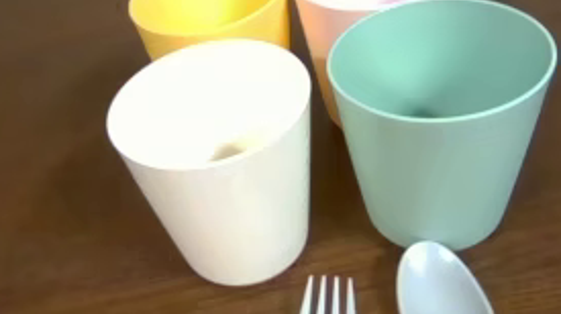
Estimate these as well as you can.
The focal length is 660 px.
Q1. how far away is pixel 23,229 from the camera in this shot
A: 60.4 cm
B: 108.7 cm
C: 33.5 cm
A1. C: 33.5 cm

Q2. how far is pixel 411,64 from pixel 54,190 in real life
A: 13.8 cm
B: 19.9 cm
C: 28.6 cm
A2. B: 19.9 cm

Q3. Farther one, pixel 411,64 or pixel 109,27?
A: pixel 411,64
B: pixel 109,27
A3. B: pixel 109,27

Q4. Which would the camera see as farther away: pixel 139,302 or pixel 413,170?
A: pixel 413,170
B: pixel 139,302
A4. B: pixel 139,302

